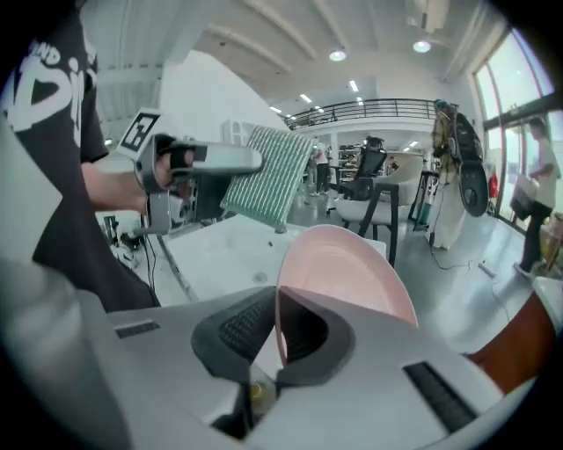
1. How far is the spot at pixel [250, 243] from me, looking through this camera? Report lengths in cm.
45.9cm
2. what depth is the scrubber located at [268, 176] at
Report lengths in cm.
14.9cm
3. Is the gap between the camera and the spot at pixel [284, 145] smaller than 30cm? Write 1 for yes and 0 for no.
1
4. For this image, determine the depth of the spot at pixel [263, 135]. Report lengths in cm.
15.4cm
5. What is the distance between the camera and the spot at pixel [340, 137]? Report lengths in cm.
505.4cm
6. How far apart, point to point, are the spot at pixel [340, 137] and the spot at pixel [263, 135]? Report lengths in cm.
671.2cm
